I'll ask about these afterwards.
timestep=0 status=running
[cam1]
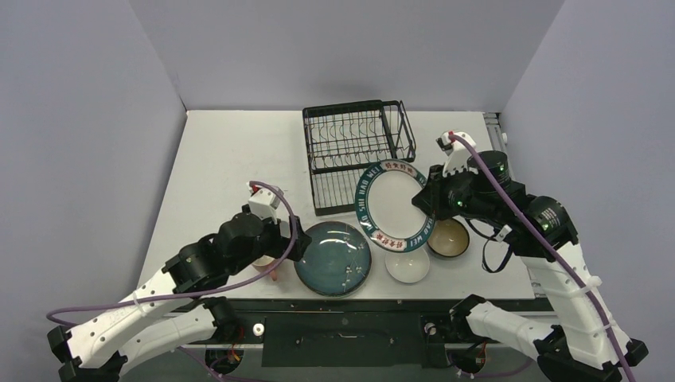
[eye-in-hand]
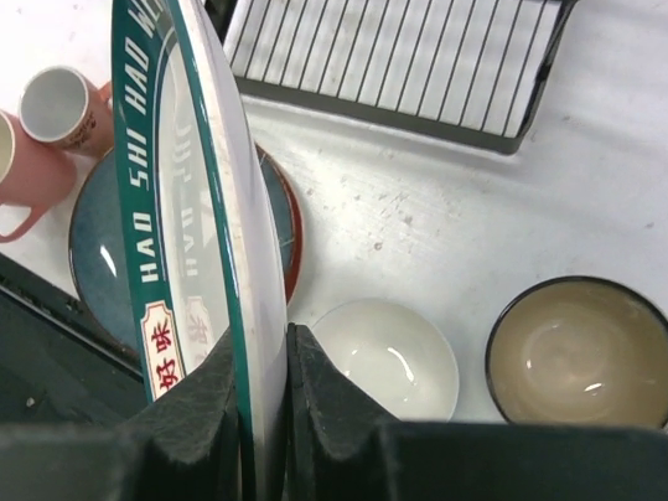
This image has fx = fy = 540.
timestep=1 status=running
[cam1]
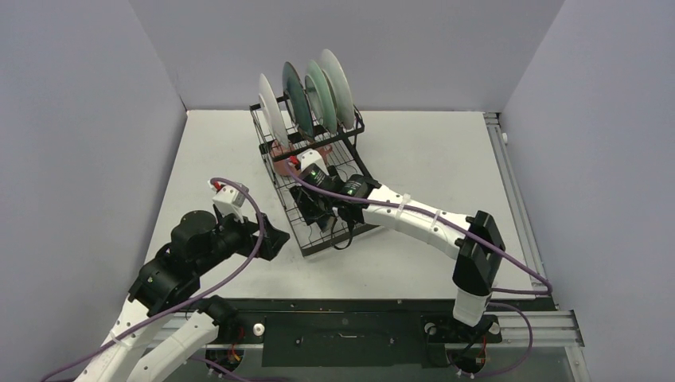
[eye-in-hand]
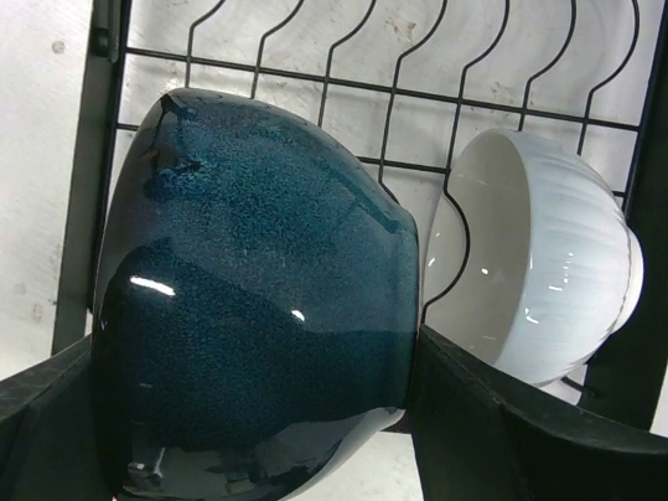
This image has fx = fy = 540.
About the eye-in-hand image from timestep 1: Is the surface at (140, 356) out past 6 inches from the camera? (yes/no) no
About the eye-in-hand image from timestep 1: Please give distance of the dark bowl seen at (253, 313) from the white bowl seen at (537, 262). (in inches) 4.9 inches
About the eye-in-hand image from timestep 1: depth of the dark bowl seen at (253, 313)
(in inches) 4.2 inches
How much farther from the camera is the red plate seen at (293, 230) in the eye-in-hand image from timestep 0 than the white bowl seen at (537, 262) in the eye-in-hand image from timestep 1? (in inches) 9.6 inches
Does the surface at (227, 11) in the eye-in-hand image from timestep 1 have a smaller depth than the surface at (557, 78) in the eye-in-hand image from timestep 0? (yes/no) yes
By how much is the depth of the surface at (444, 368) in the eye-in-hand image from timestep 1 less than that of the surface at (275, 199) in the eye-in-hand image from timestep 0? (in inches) 13.1 inches
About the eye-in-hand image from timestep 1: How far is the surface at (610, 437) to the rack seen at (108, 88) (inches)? 9.5 inches
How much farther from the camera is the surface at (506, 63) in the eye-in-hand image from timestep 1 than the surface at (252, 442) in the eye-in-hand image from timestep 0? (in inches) 8.8 inches
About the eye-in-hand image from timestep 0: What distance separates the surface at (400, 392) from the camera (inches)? 17.2 inches
